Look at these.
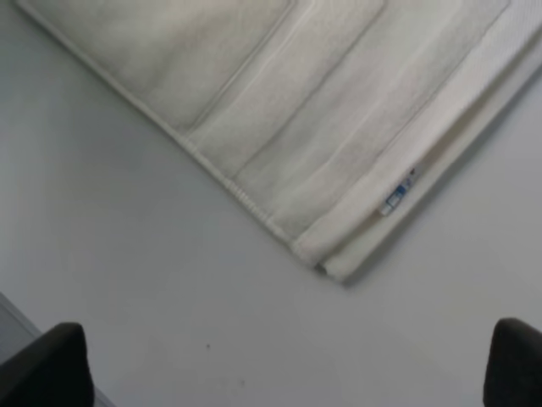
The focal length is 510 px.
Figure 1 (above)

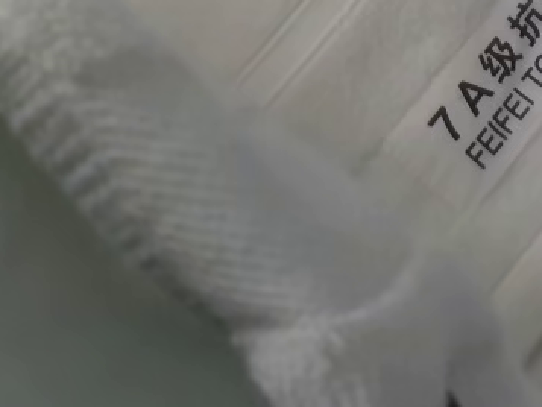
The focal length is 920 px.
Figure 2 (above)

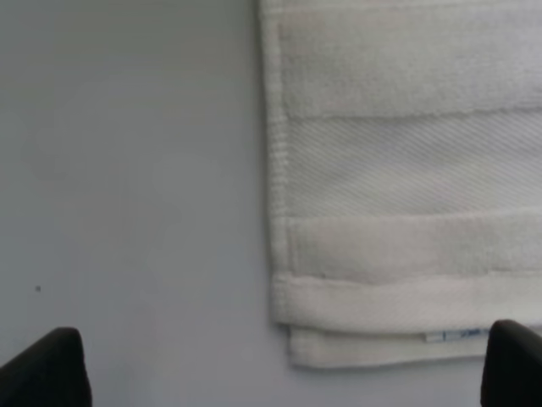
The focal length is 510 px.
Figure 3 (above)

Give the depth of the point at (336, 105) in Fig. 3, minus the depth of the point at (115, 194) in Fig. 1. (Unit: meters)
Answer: -0.156 m
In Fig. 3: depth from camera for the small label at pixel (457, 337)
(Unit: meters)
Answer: 0.164 m
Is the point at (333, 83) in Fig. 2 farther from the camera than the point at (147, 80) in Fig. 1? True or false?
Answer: False
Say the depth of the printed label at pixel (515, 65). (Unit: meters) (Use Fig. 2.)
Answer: 0.248 m
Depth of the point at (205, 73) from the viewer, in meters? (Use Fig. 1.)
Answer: 0.286 m
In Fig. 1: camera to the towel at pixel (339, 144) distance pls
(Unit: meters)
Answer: 0.271 m
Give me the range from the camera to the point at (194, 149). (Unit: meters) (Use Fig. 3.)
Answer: 0.149 m
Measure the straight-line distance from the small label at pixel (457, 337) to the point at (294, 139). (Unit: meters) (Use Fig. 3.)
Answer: 0.082 m
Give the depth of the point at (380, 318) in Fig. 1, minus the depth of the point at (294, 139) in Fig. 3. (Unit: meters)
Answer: 0.123 m
